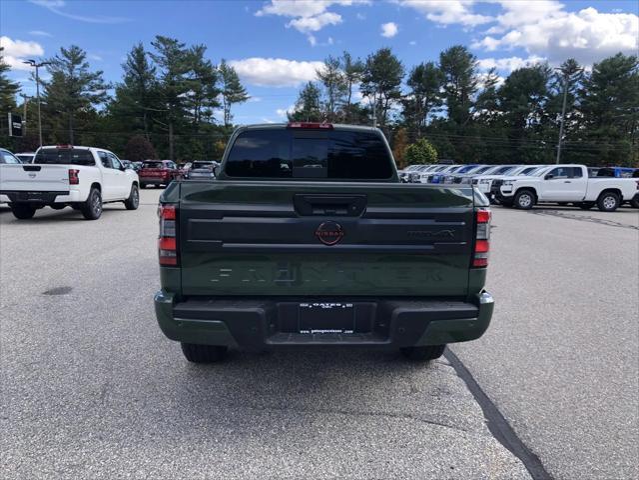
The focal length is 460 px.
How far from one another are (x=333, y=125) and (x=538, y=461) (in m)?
3.18

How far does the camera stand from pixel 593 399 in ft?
11.3

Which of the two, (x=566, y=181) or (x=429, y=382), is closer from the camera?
(x=429, y=382)

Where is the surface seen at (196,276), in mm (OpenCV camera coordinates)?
(-771, 228, 2865)

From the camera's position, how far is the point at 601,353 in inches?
170

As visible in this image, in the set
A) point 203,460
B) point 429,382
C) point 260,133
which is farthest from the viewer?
point 260,133

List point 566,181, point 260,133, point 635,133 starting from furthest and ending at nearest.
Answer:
point 635,133, point 566,181, point 260,133

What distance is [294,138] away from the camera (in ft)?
14.7

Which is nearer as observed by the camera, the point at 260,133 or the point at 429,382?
the point at 429,382

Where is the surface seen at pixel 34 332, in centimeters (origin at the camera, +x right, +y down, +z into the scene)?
(-283, 92, 455)

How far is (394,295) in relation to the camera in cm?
297

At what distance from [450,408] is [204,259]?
201 cm

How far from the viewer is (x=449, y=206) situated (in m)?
2.93

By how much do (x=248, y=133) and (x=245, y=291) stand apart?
2179 millimetres

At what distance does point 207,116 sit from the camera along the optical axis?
71.1 metres

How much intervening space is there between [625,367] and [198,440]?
3.65 m

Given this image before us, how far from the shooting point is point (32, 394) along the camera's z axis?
3.33 metres

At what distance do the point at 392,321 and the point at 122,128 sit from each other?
253 ft

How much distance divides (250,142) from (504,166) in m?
26.1

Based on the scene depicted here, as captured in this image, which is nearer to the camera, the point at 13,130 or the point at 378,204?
the point at 378,204

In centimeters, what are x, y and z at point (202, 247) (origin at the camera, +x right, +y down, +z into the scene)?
(-72, 5, 281)

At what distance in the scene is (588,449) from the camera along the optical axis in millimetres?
2814

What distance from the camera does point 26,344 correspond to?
167 inches
